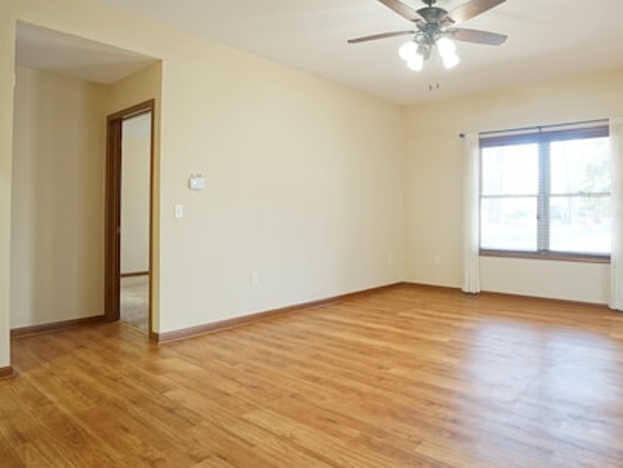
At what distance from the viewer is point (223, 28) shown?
390cm

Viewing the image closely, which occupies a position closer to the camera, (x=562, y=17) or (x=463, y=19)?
(x=463, y=19)

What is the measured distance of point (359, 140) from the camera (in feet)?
19.2

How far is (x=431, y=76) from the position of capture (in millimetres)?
4945

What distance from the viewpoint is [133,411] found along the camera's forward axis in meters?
2.73

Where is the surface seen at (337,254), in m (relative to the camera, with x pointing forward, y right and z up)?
(5.65, 0.39, -0.27)

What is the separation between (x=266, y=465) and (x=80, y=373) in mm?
2002

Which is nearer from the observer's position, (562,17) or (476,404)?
(476,404)

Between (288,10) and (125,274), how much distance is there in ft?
20.6

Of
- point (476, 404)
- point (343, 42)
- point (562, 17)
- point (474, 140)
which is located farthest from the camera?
point (474, 140)

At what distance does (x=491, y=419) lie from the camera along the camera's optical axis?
90.8 inches

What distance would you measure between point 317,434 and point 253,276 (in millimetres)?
2554

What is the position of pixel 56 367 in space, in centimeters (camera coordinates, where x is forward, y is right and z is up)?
(359, -191, -100)

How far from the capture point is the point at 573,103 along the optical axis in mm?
4756

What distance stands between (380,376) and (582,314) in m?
2.98

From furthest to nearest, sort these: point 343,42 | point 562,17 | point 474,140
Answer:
1. point 474,140
2. point 343,42
3. point 562,17

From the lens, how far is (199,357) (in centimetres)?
362

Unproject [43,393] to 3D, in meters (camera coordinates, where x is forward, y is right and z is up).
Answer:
(3.09, -1.71, -1.03)

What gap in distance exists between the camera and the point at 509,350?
341cm

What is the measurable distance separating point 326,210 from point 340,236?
0.44 meters

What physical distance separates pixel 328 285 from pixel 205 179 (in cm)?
217

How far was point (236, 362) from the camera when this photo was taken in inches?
137

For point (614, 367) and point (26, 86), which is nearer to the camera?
point (614, 367)
